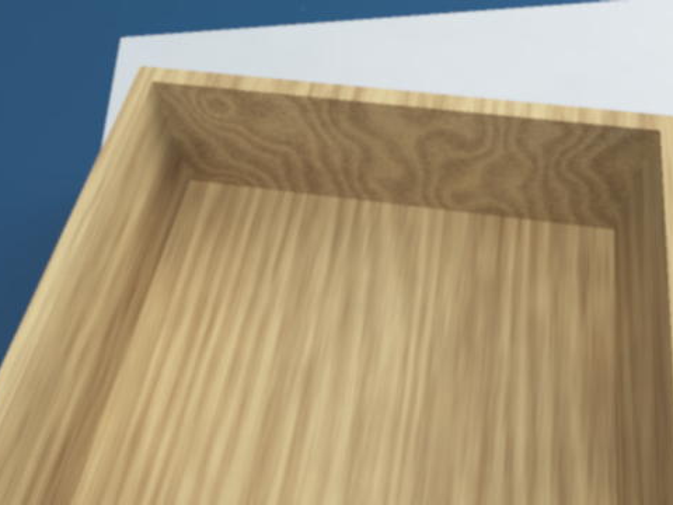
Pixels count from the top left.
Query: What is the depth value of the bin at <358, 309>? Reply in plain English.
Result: The bin at <358, 309> appears at a camera distance of 29.5 cm.
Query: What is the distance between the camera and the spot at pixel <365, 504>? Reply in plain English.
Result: The z-distance from the camera to the spot at pixel <365, 504> is 25.4 cm.
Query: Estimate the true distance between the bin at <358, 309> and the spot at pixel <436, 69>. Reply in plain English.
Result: Straight-line distance, the bin at <358, 309> to the spot at pixel <436, 69>: 14.4 cm.
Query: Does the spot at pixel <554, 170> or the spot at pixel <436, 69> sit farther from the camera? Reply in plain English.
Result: Between the spot at pixel <554, 170> and the spot at pixel <436, 69>, the greater distance from the camera belongs to the spot at pixel <436, 69>.
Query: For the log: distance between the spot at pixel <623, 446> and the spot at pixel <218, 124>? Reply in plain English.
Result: The 3D distance between the spot at pixel <623, 446> and the spot at pixel <218, 124> comes to 19.6 cm.
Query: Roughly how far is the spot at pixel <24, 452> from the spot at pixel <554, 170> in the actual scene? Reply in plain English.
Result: A string stretched from the spot at pixel <24, 452> to the spot at pixel <554, 170> would measure 21.3 cm.
